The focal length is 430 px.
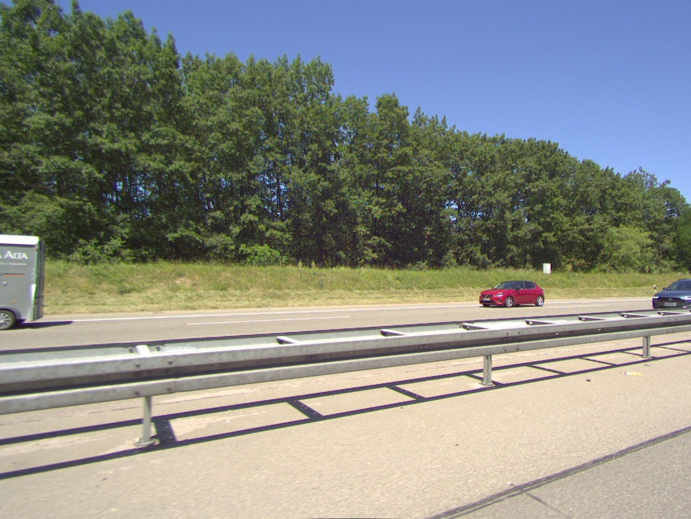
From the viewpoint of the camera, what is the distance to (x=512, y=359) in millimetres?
6791

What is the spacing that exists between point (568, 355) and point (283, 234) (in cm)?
3224

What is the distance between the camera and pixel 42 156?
2758cm

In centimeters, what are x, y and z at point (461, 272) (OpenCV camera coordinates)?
(940, 104, 3426)

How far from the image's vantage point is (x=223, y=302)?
2225 cm

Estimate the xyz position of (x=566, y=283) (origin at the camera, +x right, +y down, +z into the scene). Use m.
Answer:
(20.55, 2.17, 39.04)

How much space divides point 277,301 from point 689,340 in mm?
18314

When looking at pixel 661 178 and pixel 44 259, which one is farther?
pixel 661 178

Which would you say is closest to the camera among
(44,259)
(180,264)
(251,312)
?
(44,259)

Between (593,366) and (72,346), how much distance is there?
943 centimetres

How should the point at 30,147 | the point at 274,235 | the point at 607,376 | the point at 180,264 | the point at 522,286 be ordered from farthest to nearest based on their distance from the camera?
the point at 274,235 → the point at 30,147 → the point at 180,264 → the point at 522,286 → the point at 607,376

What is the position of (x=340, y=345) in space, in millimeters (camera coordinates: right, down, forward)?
(-49, 782, 4039)

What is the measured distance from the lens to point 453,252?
185 feet

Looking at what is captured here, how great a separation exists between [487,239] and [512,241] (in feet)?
18.2

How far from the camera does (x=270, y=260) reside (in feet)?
104

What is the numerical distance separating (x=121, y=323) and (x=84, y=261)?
7.58 feet

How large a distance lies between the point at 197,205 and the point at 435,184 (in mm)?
25279

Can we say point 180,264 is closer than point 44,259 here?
No

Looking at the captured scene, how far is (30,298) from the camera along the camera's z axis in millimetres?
12759

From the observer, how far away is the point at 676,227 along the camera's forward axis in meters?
72.5

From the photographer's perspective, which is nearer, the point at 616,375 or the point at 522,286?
the point at 616,375

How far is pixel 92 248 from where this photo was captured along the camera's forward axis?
13536 mm

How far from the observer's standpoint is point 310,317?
14616mm
